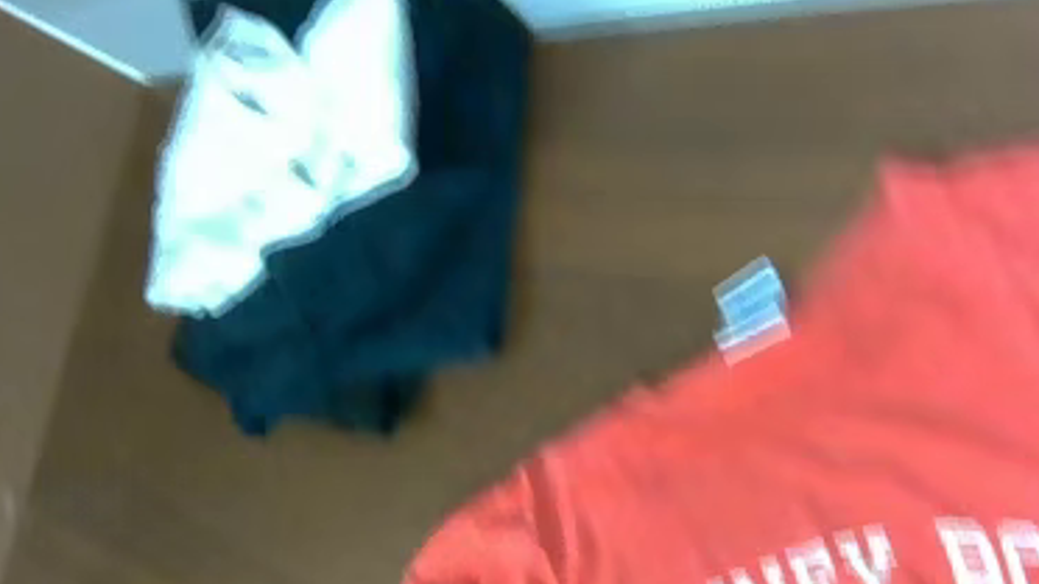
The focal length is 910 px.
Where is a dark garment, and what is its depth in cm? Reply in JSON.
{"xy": [375, 303], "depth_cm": 53.7}
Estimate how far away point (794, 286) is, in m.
0.441
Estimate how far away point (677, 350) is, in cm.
47.2
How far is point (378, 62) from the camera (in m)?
0.513
